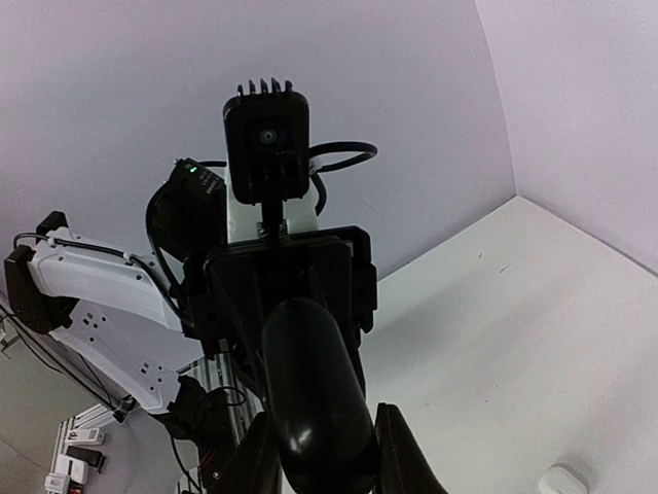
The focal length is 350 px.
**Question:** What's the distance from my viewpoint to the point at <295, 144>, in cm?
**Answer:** approx. 14.6 cm

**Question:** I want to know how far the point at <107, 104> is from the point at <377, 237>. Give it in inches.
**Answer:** approx. 21.1 in

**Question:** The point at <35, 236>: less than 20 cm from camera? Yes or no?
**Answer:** no

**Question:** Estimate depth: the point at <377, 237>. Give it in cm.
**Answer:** approx. 68.7 cm

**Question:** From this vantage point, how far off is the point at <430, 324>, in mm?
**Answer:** approx. 574 mm

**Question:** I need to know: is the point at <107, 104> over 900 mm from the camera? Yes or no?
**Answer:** no

